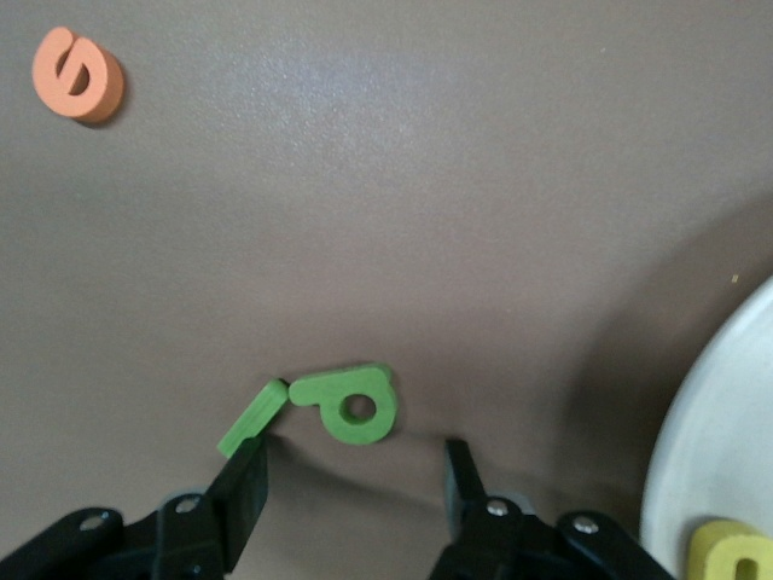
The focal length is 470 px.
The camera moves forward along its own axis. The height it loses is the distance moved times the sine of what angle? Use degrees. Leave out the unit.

81

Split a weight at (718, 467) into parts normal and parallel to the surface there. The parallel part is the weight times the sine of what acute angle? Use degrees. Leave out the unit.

13

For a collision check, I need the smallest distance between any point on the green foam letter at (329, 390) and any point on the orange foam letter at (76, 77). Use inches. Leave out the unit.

4

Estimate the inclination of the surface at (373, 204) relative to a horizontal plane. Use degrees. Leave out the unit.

0

